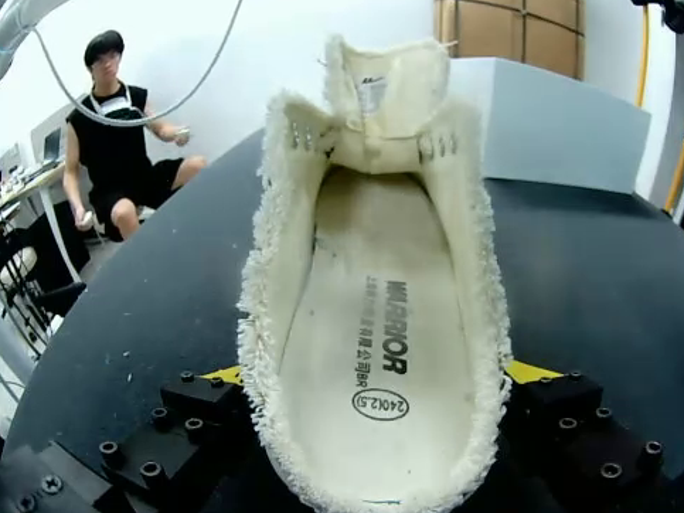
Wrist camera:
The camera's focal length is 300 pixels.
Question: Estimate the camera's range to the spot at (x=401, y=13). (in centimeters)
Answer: 106.6

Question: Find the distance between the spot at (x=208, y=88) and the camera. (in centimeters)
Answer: 135.8

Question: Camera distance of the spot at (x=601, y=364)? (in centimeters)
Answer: 10.2

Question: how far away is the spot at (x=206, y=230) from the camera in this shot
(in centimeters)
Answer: 23.5

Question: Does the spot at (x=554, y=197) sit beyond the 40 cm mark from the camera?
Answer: Nope

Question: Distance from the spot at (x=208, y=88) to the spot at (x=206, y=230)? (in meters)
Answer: 1.578

